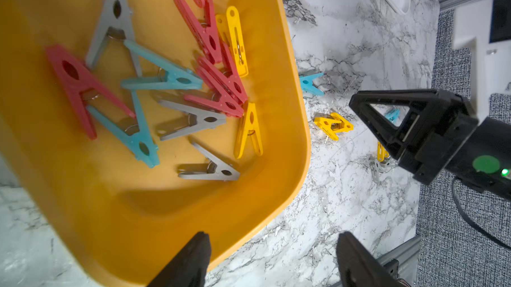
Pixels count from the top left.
The camera is separated from the teal clothespin at 139,142 by 13.8cm.
Projected onto the approach axis, the distance from the fingertips to the red clothespin at 77,80 comes to 5.5cm.
The forward offset of the grey clothespin at 115,26 from the gripper's fingertips along the approach axis is 8.1cm.
You point straight at the teal clothespin at 139,142 after moving 9.5cm left and 2.0cm up.
Pointing the fingers straight at the grey clothespin at 115,26 calls for a shift of 10.3cm left and 9.1cm up.
